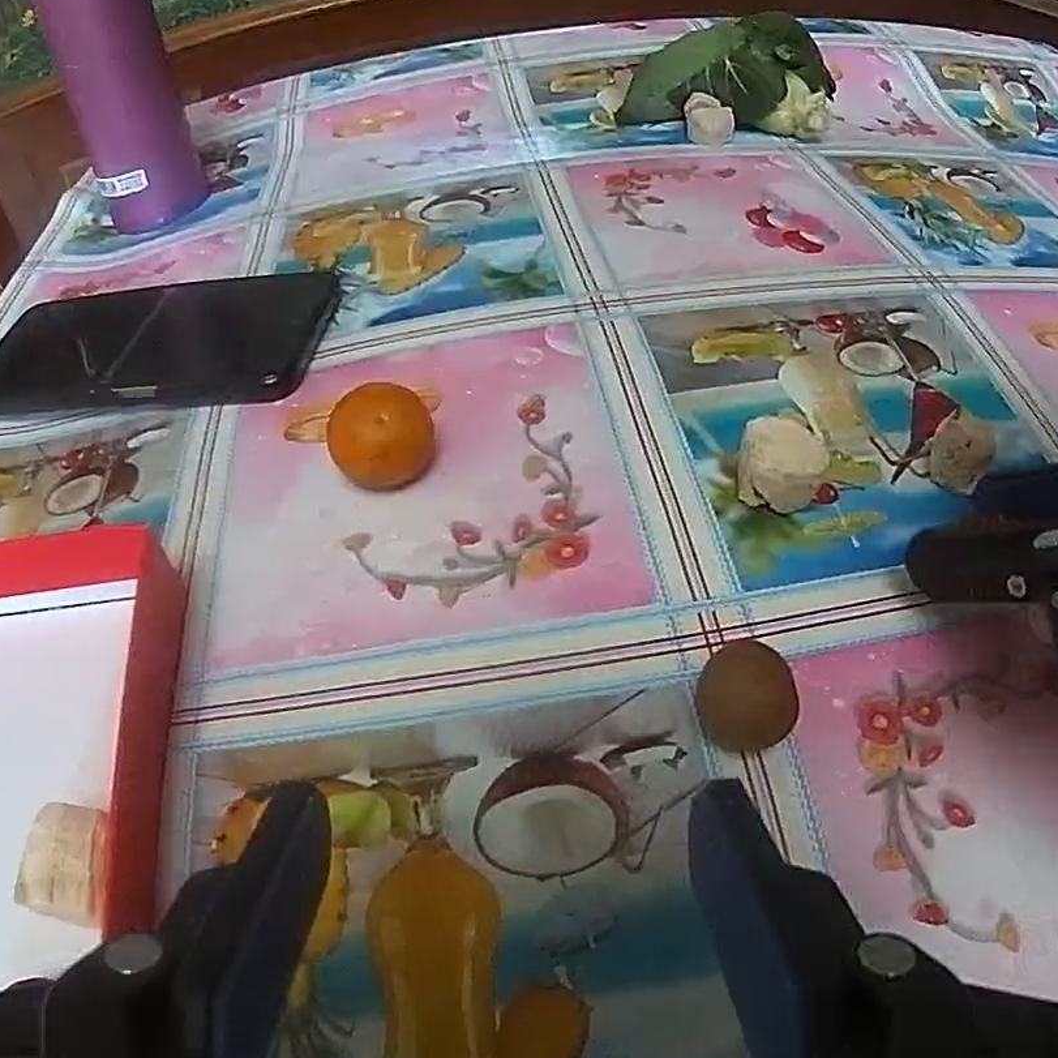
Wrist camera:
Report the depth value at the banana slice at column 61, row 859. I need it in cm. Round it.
Roughly 15 centimeters.
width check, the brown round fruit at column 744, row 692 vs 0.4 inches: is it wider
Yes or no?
yes
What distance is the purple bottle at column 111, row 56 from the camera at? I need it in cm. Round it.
32 centimeters.
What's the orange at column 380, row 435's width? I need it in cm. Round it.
Around 3 centimeters, I'd say.
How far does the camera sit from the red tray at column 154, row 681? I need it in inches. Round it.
It's about 7 inches away.
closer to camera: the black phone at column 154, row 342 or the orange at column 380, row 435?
Should be the orange.
